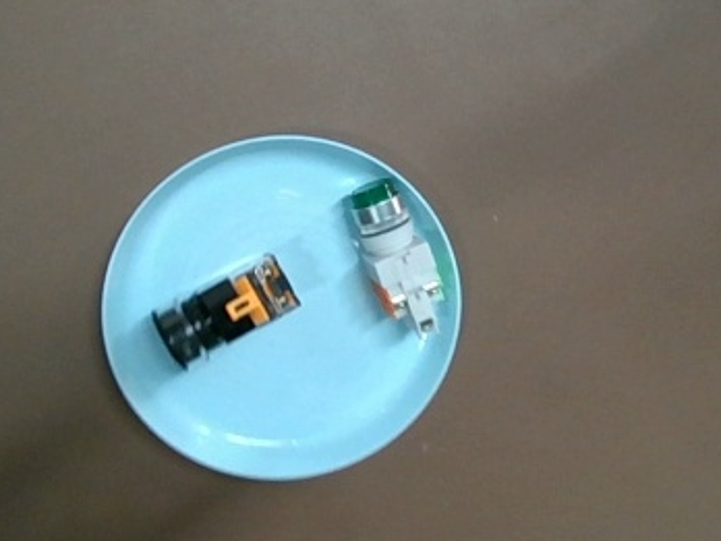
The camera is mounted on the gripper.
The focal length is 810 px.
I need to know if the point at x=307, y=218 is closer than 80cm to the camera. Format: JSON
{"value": true}
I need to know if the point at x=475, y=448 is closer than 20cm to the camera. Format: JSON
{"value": false}
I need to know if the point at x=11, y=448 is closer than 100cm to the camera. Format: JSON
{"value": true}
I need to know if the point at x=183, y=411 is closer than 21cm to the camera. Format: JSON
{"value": false}
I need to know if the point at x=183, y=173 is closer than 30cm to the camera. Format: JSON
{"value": false}
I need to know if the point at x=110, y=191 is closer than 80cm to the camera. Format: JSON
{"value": true}
